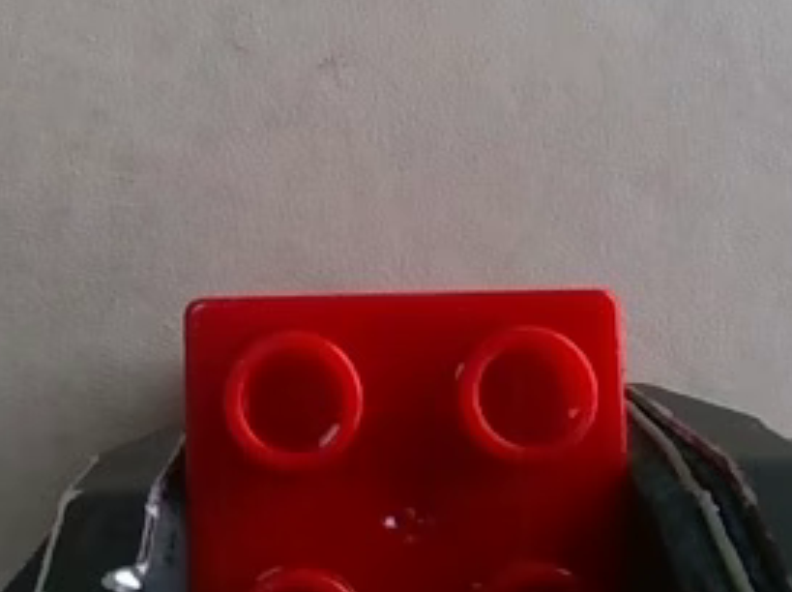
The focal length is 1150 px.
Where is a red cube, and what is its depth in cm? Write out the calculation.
Location: (401, 509)
Endpoints: (193, 522), (619, 512)
Apparent size = √((619 − 193)² + (522 − 512)²) = 426 px
Physical size ≈ 3.0 cm
Depth = focal length × physical size ÷ apparent size = 1150 × 3.0 ÷ 426 = 8.1 cm
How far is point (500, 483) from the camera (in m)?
0.079
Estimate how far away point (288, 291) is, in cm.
11.3
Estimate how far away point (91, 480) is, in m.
0.080
